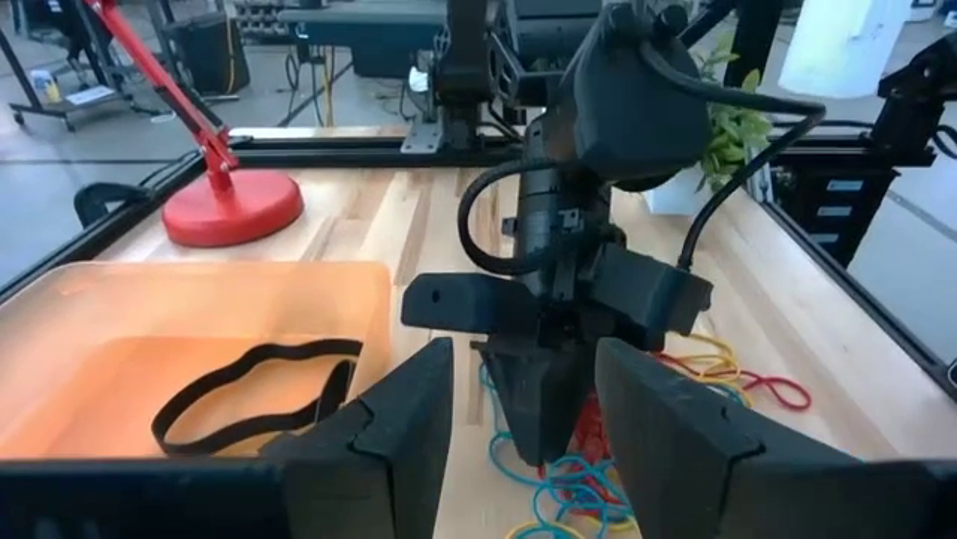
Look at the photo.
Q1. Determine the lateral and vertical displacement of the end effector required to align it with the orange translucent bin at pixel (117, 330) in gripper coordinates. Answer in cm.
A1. Left: 30.0 cm / down: 11.5 cm.

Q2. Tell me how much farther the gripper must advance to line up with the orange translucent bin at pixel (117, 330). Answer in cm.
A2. Approximately 24.3 cm.

